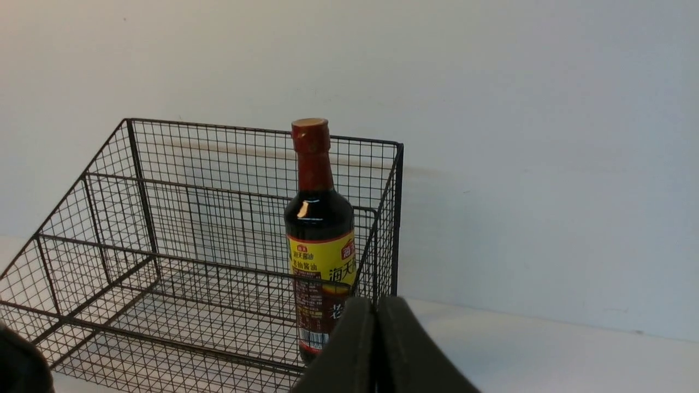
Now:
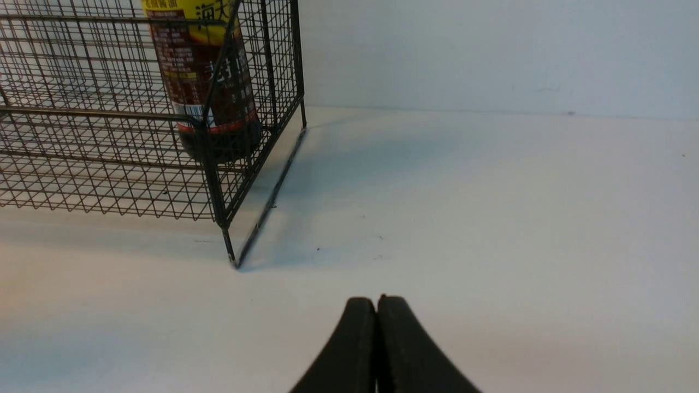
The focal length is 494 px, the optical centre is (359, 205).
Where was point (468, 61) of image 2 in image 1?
[542, 278]
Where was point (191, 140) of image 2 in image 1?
[309, 356]
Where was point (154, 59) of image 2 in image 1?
[278, 250]
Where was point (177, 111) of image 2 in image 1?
[302, 334]
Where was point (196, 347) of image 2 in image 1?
out of view
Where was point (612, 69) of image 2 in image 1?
[678, 300]
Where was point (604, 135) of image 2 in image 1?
[671, 361]
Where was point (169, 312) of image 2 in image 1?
out of view
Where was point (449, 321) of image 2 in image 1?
out of view
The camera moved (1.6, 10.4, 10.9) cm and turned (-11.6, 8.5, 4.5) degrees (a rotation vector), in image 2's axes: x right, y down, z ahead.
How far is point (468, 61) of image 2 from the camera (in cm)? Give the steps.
In image 1: (542, 278)
Lens distortion: small
Without the rotation = (542, 278) rotated by (11.6, -8.5, -4.5) degrees = (462, 165)
Parallax in y = 165 - 61 = 104 px
Pixels from centre = 165 - 205 = -40 px
Depth = (focal length * move down - pixels from centre * move ahead) / parallax = (494 * 10.4 - (-40) * 10.9) / 104 = (5137.6 - (-436)) / 104 = 5573.6 / 104 = 53.6 cm
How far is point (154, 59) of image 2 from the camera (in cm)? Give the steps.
In image 1: (278, 250)
Lens distortion: small
Without the rotation = (278, 250) rotated by (11.6, -8.5, -4.5) degrees = (200, 159)
Parallax in y = 159 - 59 = 100 px
Pixels from centre = 159 - 205 = -46 px
Depth = (focal length * move down - pixels from centre * move ahead) / parallax = (494 * 10.4 - (-46) * 10.9) / 100 = (5137.6 - (-501.4)) / 100 = 5639 / 100 = 56.4 cm
